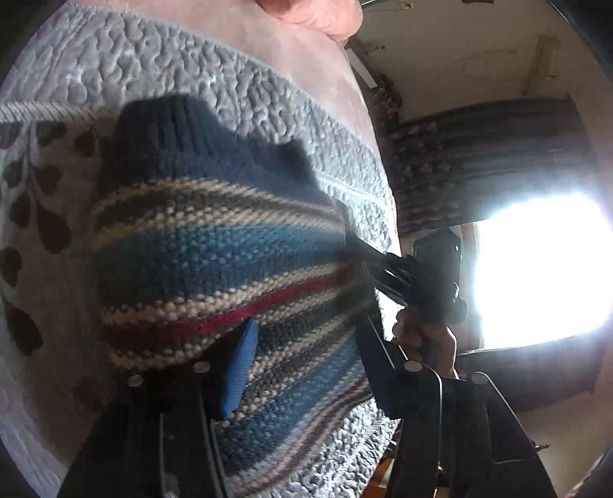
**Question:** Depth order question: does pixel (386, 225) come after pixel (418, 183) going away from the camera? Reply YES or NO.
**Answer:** NO.

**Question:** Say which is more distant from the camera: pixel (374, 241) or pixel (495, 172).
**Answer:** Pixel (495, 172).

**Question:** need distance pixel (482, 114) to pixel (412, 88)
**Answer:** ~0.81 metres.

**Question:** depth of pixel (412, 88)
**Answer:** ~1.60 metres.

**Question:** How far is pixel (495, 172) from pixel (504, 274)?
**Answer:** ~1.01 metres.

